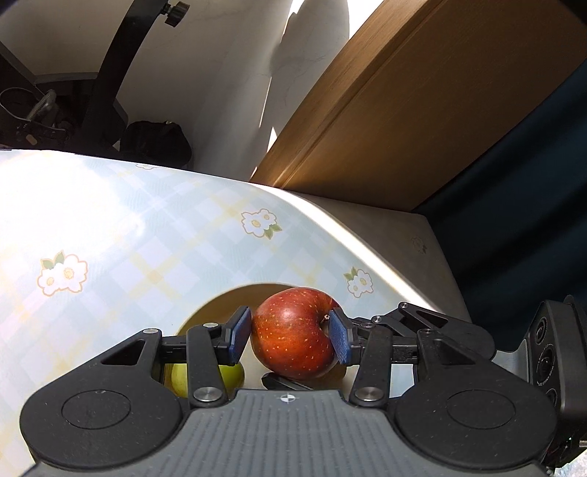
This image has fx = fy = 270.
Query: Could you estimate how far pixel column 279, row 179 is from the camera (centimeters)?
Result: It's 35.7 cm away.
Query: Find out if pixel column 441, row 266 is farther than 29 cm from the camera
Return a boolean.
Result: true
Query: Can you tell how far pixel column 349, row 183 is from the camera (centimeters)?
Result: About 38.6 cm from the camera.
